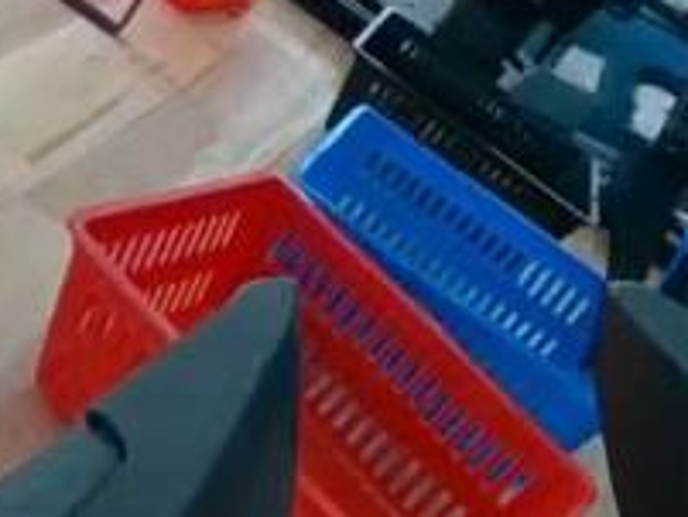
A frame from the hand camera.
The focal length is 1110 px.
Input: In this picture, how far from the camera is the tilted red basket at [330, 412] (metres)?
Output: 0.388
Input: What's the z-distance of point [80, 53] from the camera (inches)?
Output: 19.9
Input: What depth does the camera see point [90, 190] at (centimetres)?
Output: 42.9
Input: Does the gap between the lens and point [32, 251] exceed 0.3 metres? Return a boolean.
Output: true
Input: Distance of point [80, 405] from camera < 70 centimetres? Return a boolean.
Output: true
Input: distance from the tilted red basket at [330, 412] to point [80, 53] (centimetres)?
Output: 22.0
